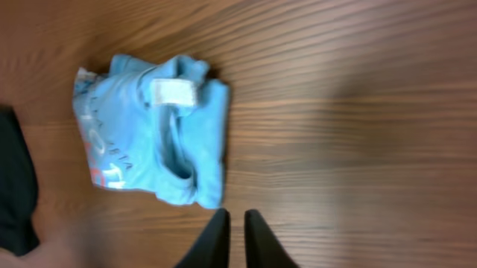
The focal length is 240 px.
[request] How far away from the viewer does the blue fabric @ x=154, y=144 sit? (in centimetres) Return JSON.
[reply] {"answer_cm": 30.1}
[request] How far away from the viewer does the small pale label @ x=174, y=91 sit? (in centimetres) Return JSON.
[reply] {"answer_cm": 25.8}
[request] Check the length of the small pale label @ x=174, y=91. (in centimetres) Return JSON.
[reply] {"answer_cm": 4.9}
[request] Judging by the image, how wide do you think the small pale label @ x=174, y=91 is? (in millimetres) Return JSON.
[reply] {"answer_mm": 26}
